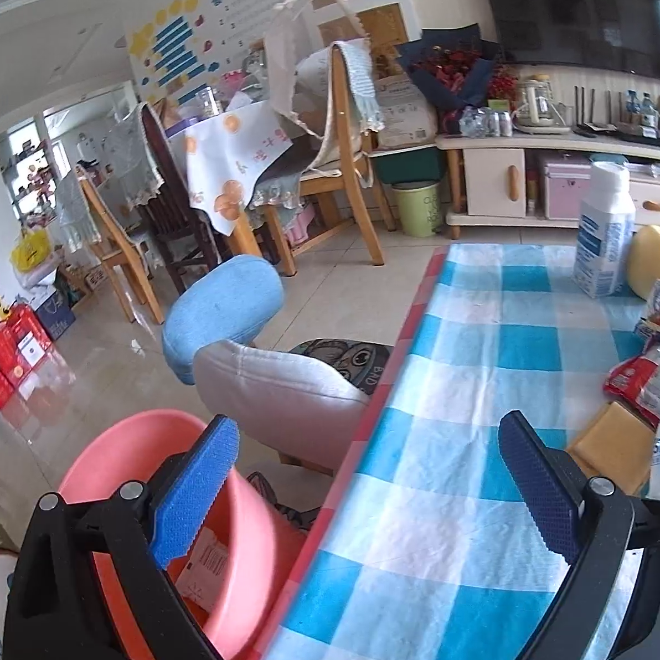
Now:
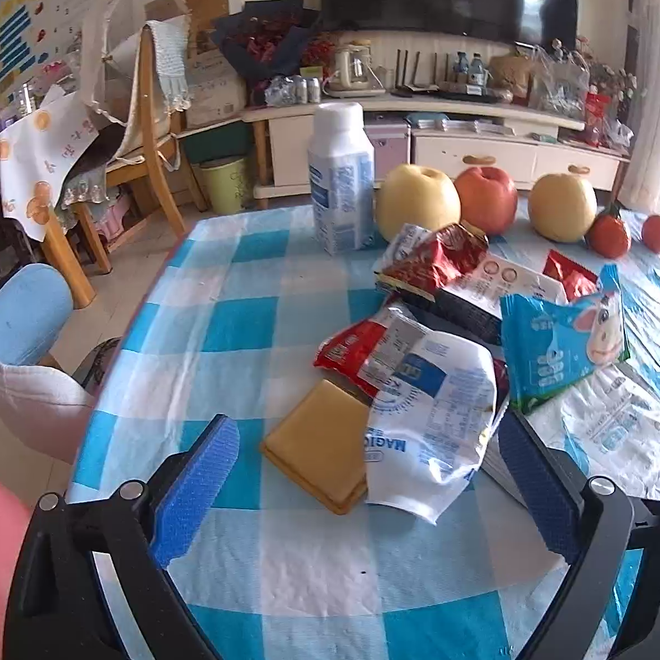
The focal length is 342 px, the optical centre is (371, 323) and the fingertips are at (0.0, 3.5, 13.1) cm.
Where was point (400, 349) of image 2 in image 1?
out of view
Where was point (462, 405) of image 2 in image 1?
out of view
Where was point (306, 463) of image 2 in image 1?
[604, 465]
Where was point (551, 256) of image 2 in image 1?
out of view
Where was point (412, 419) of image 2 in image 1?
out of view
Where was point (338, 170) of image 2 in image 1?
[612, 225]
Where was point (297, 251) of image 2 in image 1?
[559, 288]
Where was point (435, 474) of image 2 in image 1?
out of view
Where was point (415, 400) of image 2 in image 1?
out of view
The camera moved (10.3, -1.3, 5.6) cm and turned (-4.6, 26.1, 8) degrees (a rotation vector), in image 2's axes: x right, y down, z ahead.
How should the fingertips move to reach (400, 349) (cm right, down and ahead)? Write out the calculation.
Match in image 1: out of view, so can't triangulate
Estimated depth ≈ 20.6 cm
Right of the camera = (x − centre x) × depth ÷ focal length = (400 − 371) × 20.6 ÷ 342 = 1.7 cm
Down from the camera = (y − centre y) × depth ÷ focal length = (349 − 323) × 20.6 ÷ 342 = 1.6 cm
From the fingertips = (right, down, depth) − fingertips = (1.7, 1.6, 20.6) − (0.0, 3.5, 13.1) = (1.7, -1.9, 7.5) cm
If I closed now, would that point be between the fingertips? no
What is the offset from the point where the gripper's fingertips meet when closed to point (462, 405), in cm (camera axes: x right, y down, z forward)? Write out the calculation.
Match in image 1: out of view, so can't triangulate
Estimated depth ≈ 16.3 cm
Right of the camera ≈ 4.5 cm
Down from the camera ≈ 4.1 cm
From the fingertips = (right, down, depth) − fingertips = (4.5, 4.1, 16.3) − (0.0, 3.5, 13.1) = (4.5, 0.6, 3.2) cm
If I closed now, would that point be between the fingertips? no
